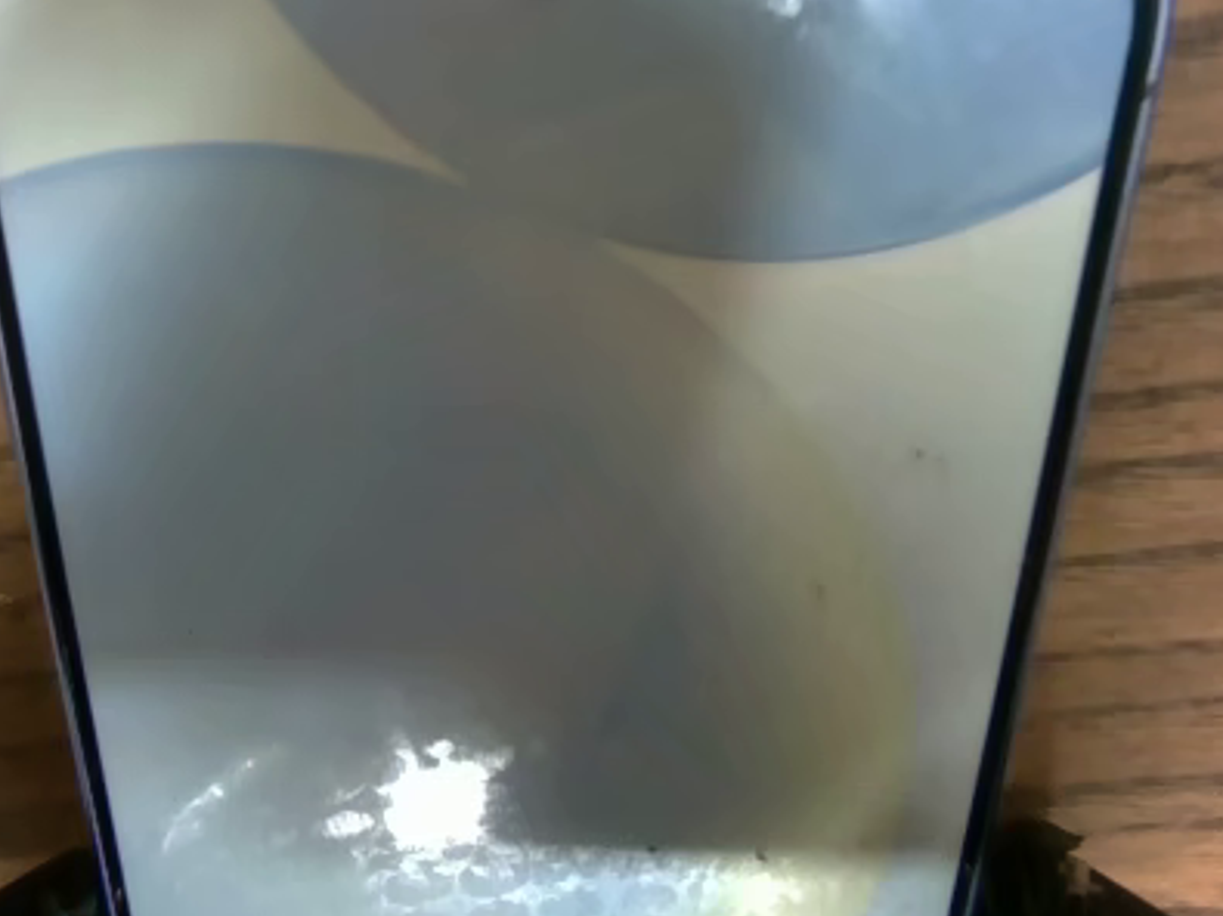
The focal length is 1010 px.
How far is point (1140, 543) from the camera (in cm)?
8.2
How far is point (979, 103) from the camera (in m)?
0.062
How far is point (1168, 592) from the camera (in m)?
0.084
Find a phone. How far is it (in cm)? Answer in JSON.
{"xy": [552, 301], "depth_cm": 6.7}
